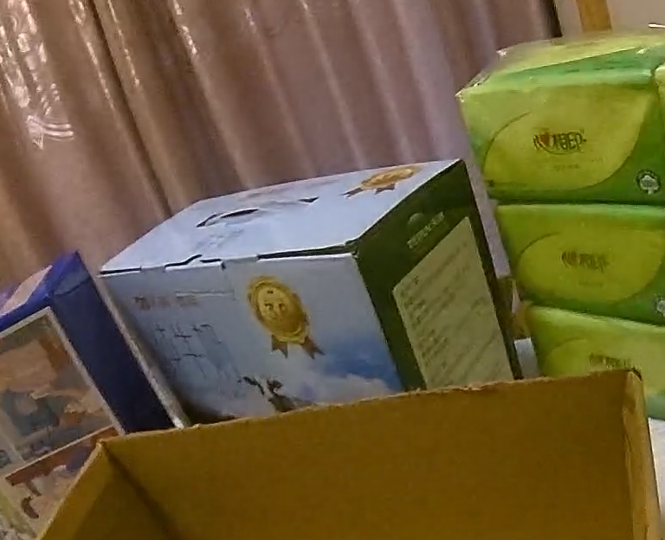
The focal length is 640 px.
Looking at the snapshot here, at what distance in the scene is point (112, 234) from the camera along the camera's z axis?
1.497 m

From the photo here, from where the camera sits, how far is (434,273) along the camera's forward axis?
367mm

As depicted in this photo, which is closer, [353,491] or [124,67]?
[353,491]

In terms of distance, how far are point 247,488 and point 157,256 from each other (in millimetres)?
179

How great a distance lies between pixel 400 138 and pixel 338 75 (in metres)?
0.181

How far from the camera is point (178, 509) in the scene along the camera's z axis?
1.329 ft

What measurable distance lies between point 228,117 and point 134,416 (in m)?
0.958

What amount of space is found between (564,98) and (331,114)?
995 millimetres

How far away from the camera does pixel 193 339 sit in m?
0.453

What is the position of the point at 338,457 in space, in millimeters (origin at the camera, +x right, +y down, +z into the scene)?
(2, 99, 338)

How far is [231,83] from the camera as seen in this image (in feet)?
4.290

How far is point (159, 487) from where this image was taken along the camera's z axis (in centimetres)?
39.9

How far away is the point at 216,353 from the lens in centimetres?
44.5

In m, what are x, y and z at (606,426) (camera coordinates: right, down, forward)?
(0.128, 0.071, 0.277)

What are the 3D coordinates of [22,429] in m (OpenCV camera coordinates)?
(-0.230, 0.101, 0.424)

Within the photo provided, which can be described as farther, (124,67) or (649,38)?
(124,67)

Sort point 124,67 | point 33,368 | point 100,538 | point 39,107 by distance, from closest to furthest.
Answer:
point 100,538, point 33,368, point 124,67, point 39,107

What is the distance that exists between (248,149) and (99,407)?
3.224 ft

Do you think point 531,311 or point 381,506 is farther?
point 531,311

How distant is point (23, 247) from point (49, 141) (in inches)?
11.30

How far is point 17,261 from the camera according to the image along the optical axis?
1.551m

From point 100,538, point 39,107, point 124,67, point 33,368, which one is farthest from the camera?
point 39,107

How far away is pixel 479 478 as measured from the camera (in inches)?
12.43
